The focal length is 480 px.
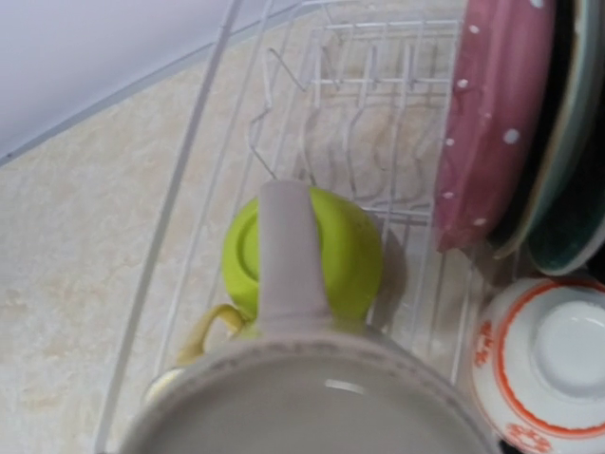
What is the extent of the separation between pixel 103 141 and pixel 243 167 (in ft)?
0.666

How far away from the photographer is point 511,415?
22.9cm

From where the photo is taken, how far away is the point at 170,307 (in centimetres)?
40.8

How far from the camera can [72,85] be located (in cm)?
54.7

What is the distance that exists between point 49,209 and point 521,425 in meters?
0.517

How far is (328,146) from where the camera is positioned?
400 millimetres

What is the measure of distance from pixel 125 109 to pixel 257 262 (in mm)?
327

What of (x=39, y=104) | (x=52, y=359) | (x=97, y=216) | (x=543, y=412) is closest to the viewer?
(x=543, y=412)

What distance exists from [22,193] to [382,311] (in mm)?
477

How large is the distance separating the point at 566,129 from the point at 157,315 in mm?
353

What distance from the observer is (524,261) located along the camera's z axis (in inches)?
12.07

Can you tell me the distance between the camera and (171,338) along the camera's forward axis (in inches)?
15.63

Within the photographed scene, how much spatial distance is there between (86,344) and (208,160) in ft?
0.693

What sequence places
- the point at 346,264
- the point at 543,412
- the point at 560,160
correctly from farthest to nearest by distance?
the point at 346,264 → the point at 543,412 → the point at 560,160

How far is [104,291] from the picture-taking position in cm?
44.4

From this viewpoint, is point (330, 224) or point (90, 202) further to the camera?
point (90, 202)

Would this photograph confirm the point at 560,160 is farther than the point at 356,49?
No

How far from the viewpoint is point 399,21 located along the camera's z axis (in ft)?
1.368

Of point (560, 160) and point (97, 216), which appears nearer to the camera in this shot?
point (560, 160)

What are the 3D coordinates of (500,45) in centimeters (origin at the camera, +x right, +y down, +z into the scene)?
(7.6, -7.0, 17.2)

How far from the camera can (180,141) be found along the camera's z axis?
471 mm

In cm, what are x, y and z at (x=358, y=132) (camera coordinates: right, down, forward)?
(4.6, -7.8, 39.4)

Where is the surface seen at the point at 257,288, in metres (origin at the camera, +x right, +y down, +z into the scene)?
(-0.027, 0.037, 0.291)
